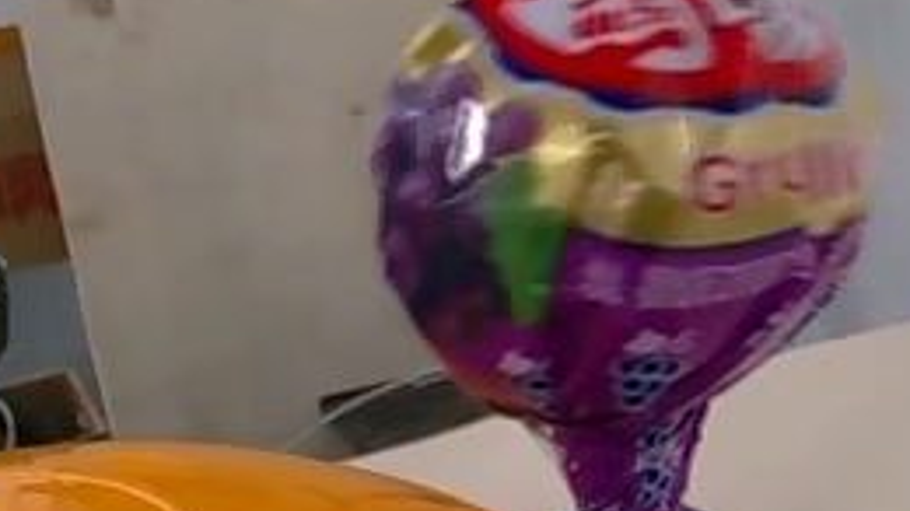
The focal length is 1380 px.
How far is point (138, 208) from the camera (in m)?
0.956
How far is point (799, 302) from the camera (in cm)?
7.9
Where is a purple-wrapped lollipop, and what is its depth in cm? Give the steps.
Location: (617, 187)
Edge pixels: (446, 369), (845, 73)
Span in the image = sqrt((845 - 446)^2 + (369 - 73)^2) = 497 px
True span ≈ 2.9 cm
Depth = focal length * true span / span in the image = 1380 * 2.9 / 497 = 8.1 cm
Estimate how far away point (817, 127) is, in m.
0.078
